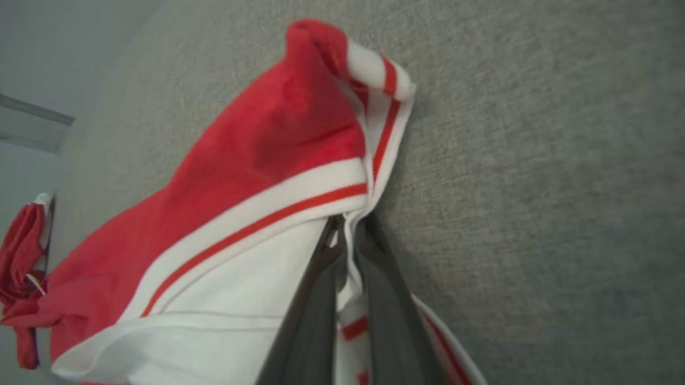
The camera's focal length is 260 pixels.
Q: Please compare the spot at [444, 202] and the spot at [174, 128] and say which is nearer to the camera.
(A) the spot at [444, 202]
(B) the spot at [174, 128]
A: A
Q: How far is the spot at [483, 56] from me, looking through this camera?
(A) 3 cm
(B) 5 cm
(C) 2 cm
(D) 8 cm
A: D
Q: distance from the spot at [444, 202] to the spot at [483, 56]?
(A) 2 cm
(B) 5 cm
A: B
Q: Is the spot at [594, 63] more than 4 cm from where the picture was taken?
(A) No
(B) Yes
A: B
